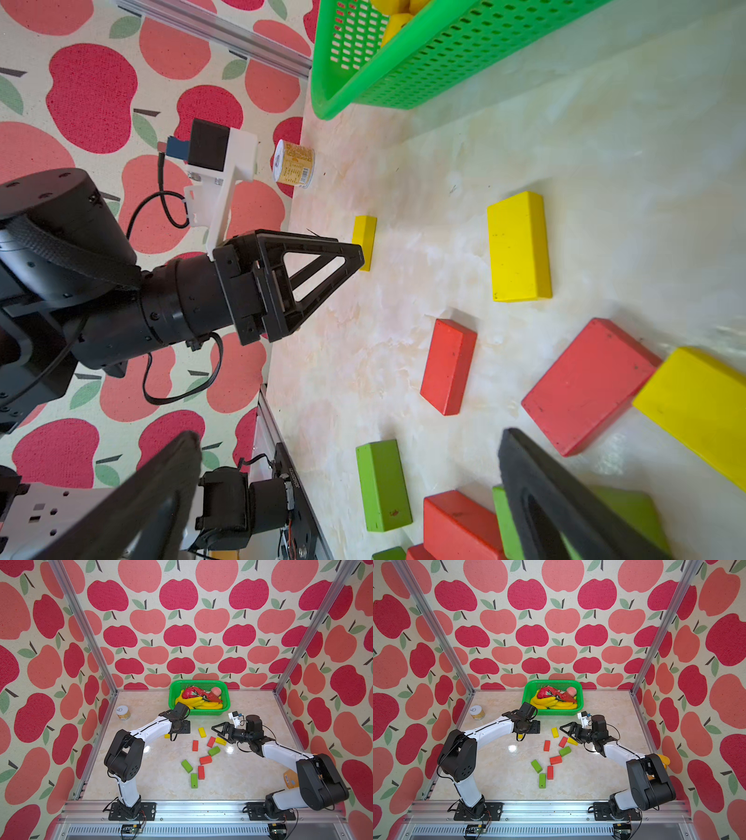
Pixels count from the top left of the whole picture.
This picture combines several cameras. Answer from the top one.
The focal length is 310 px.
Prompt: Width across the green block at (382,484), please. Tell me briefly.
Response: 0.040 metres wide.

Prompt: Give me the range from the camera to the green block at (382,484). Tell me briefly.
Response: 0.268 metres from the camera.

